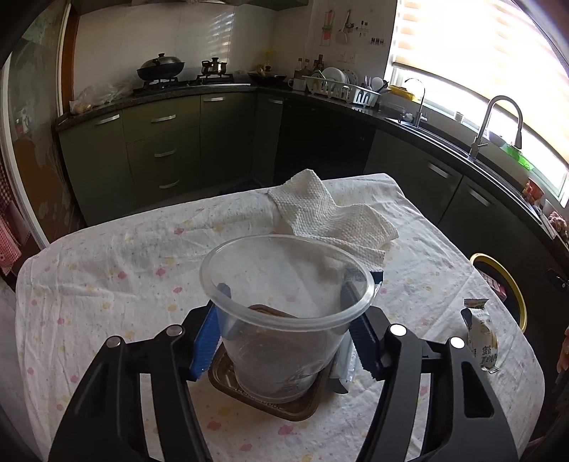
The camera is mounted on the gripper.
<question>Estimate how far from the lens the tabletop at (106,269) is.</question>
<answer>16.0cm</answer>
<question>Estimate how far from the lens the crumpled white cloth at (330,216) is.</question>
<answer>26.7cm</answer>
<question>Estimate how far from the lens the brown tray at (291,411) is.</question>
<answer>9.6cm</answer>
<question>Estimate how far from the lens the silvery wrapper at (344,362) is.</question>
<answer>12.2cm</answer>
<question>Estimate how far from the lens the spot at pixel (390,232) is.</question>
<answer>25.2cm</answer>
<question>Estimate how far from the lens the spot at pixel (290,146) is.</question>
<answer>119.4cm</answer>
